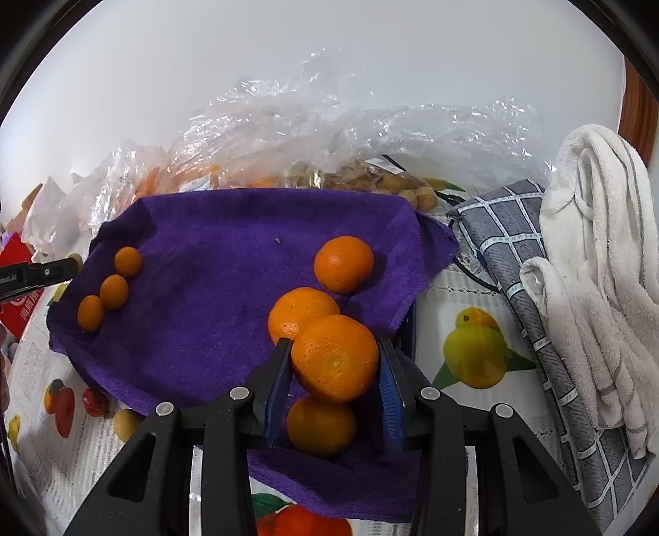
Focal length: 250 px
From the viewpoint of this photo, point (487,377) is 13.6 centimetres away.
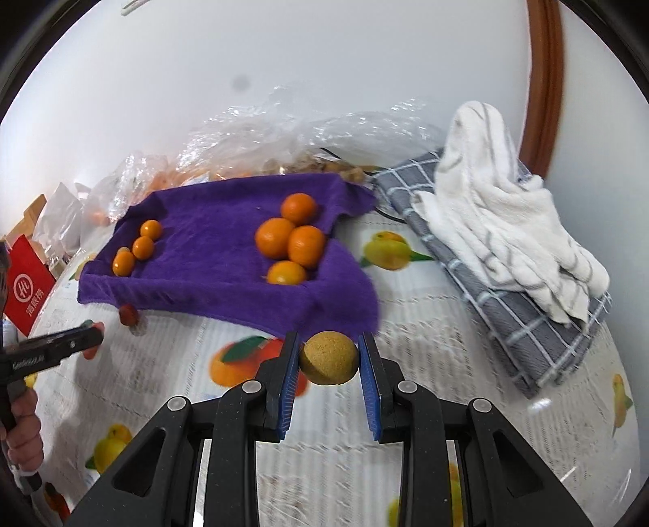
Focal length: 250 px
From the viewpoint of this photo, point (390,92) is 33.3 centimetres away.
